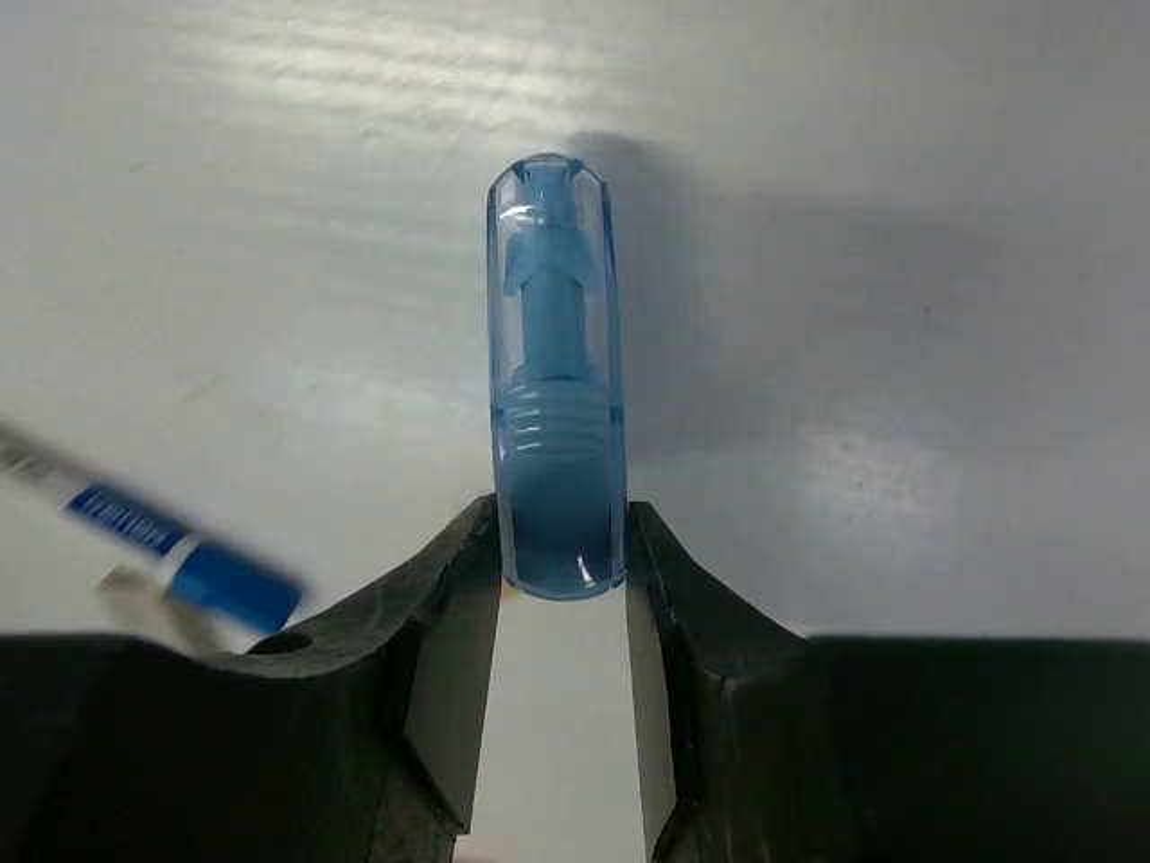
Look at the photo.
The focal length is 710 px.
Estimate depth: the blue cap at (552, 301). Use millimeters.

118 mm

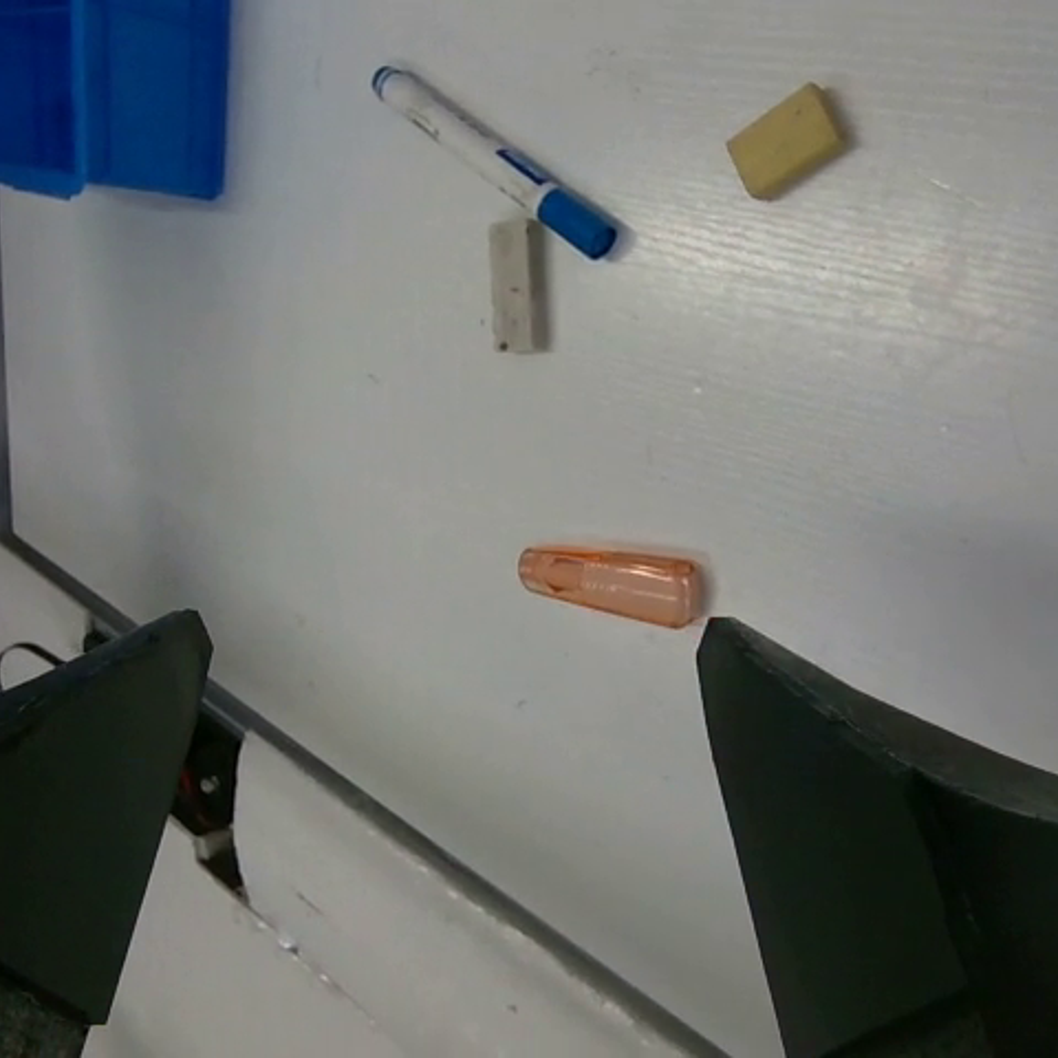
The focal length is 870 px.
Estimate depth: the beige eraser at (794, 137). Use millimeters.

279 mm

